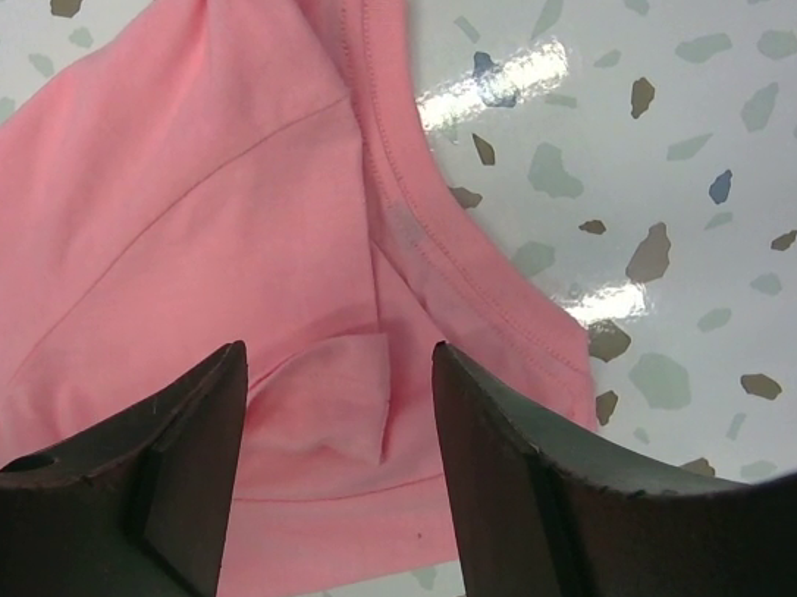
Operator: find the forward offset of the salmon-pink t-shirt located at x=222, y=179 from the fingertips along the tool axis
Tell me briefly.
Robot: About 8.2 cm, forward only.
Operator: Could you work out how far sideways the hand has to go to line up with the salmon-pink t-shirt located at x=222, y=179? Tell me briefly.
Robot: 4.3 cm left or so.
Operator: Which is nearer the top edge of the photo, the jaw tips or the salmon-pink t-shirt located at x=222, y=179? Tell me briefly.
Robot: The salmon-pink t-shirt located at x=222, y=179 is closer to the top edge than the jaw tips.
